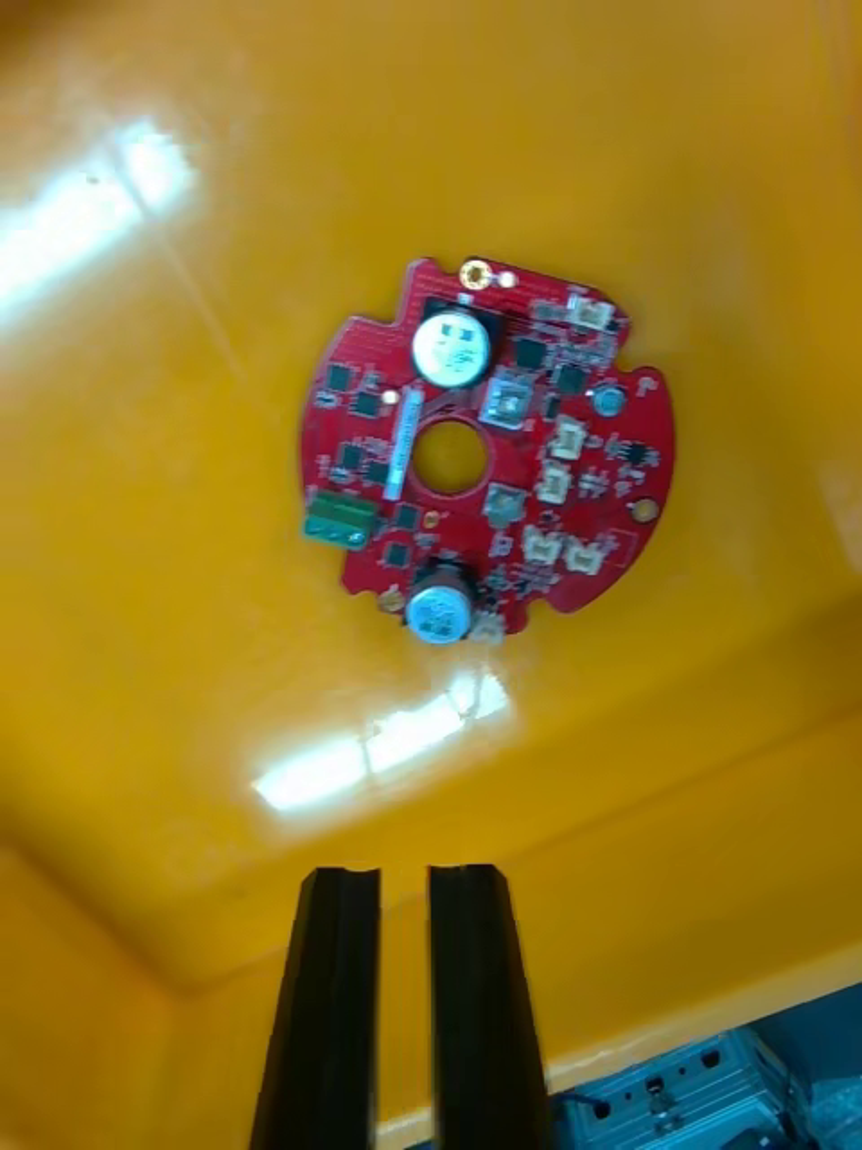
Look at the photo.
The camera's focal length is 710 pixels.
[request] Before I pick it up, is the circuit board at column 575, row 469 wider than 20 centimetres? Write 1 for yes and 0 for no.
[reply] 0
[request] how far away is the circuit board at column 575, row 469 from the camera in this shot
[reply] 0.171 metres
